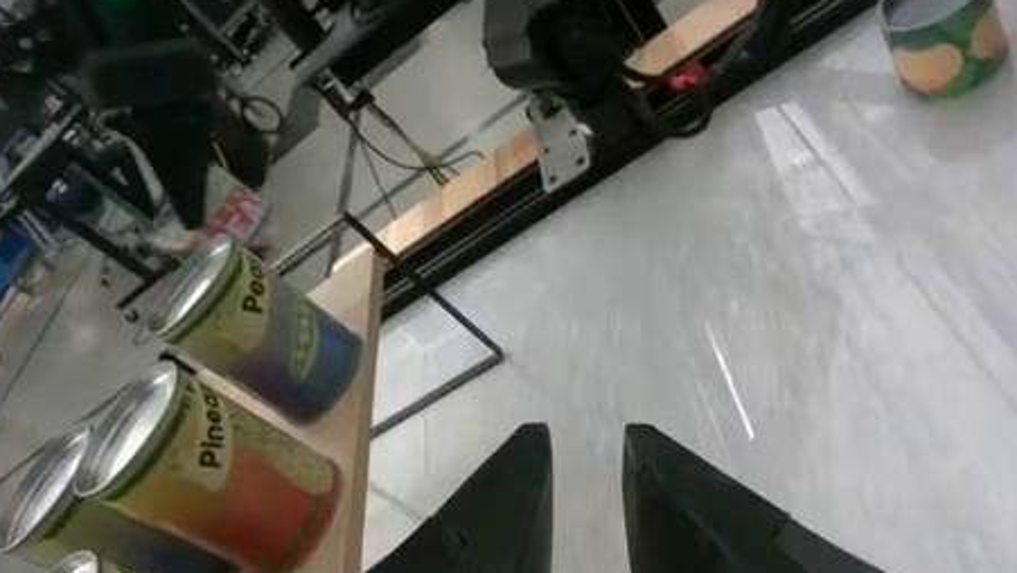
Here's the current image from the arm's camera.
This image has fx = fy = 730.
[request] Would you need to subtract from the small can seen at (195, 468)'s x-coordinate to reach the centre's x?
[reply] No
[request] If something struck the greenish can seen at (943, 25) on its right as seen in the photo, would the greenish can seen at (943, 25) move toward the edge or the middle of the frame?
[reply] The middle
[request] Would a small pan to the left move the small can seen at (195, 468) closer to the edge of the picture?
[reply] No
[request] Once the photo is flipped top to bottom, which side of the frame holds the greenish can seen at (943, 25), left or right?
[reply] Right
